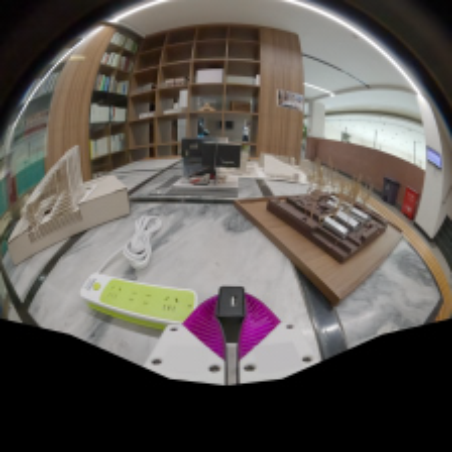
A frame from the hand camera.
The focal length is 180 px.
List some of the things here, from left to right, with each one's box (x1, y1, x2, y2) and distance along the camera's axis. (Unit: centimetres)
green white power strip: [81, 272, 198, 329], 20.3 cm
wooden board: [234, 198, 402, 305], 28.0 cm
white architectural model: [260, 153, 307, 184], 107.4 cm
brown architectural model: [266, 161, 387, 262], 44.5 cm

